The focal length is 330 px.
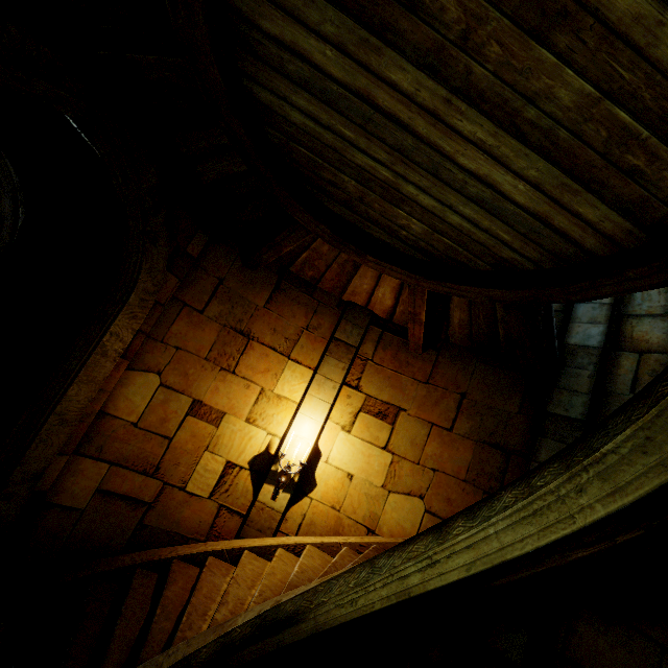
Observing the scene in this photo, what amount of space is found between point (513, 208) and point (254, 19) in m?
2.12

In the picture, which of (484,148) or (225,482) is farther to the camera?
(225,482)

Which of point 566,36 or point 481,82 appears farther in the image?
point 481,82

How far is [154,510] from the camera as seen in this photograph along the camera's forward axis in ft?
16.5

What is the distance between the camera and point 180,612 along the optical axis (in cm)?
377

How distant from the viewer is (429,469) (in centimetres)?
529

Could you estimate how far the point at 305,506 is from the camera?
5418 millimetres

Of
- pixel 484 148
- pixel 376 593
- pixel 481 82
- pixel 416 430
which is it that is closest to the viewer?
pixel 481 82

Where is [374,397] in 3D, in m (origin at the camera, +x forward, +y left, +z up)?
(5.91, -0.71, -1.12)

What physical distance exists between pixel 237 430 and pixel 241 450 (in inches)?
13.0

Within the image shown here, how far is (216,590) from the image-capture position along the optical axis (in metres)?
4.09

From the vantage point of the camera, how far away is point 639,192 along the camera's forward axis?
2000 millimetres

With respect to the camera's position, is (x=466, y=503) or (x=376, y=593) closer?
(x=376, y=593)

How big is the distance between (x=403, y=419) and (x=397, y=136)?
4459 millimetres

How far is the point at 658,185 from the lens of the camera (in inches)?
75.6

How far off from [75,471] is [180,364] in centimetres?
190

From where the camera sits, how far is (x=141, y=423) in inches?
196

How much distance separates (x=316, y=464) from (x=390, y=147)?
480cm

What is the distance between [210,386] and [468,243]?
4.39 m

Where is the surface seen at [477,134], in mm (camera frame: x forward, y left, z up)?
(2102, -903, 1258)

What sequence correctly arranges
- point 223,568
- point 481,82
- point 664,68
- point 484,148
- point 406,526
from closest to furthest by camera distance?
point 664,68, point 481,82, point 484,148, point 223,568, point 406,526

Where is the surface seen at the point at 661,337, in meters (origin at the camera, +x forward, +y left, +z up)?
(4.43, -4.34, -0.05)

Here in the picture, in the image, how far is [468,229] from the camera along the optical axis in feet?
9.46
